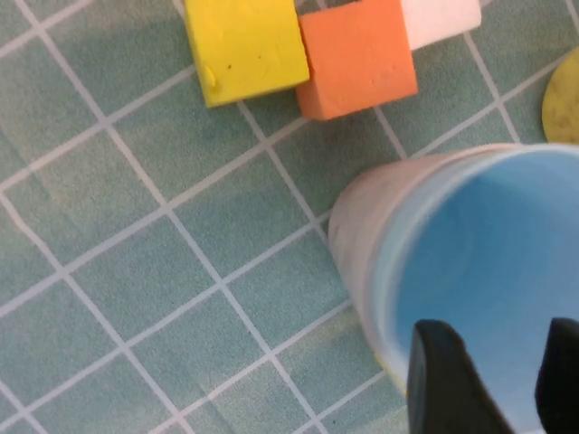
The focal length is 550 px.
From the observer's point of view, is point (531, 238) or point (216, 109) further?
point (216, 109)

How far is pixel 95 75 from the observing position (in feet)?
0.698

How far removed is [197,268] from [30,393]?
0.275 feet

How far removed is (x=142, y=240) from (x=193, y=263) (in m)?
0.023

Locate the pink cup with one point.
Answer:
[362,235]

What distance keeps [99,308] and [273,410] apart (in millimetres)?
88

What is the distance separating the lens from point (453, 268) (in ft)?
0.733

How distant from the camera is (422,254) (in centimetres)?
22.6

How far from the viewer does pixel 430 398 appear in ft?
0.277

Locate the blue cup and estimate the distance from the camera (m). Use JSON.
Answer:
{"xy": [488, 244], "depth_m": 0.207}

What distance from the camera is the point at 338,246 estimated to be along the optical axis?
204 millimetres

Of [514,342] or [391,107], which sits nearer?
[514,342]

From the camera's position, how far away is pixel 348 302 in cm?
24.6

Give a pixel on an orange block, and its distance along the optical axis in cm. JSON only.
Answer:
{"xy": [357, 53], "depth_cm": 18.7}

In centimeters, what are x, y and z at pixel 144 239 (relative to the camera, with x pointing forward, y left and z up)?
(22.5, 6.0, -0.6)

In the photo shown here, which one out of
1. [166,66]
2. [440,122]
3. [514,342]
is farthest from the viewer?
[440,122]

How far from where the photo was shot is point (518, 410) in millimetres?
151

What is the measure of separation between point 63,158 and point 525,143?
198mm

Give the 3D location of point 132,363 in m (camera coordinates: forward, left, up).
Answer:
(0.231, 0.066, -0.058)

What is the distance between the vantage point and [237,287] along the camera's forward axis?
0.235 m
